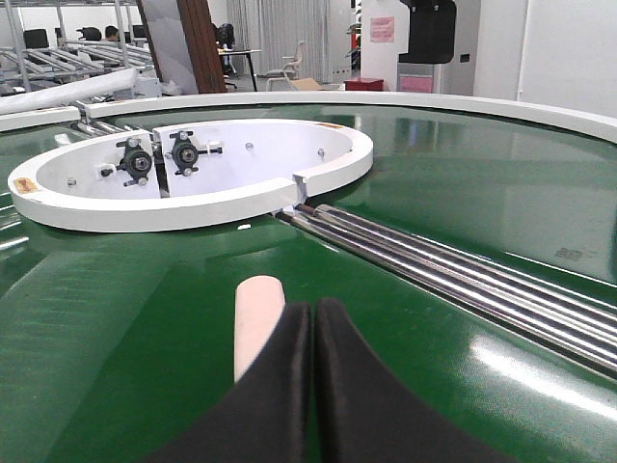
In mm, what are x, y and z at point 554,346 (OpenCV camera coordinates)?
(200, 108, 391)

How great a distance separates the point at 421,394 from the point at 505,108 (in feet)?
3.780

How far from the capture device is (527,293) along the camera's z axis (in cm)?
46.8

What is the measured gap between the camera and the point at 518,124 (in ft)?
3.991

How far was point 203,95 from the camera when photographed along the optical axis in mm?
1699

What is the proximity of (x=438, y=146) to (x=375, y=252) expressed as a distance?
1.828 ft

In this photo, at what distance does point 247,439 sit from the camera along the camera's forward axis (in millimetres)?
63

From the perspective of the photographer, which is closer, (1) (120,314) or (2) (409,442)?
(2) (409,442)

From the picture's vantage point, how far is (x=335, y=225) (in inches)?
25.62

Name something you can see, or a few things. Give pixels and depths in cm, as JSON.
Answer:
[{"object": "broom", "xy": [256, 314], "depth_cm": 35.3}]

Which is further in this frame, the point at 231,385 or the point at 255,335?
the point at 231,385

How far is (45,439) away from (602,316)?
455 millimetres

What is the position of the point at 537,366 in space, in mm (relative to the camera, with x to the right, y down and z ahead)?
(176, 117, 371)

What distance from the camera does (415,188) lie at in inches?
30.76

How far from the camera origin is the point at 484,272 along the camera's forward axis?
1.679 feet

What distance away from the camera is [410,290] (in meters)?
0.482

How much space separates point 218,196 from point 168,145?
1.718 ft

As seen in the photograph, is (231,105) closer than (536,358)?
No
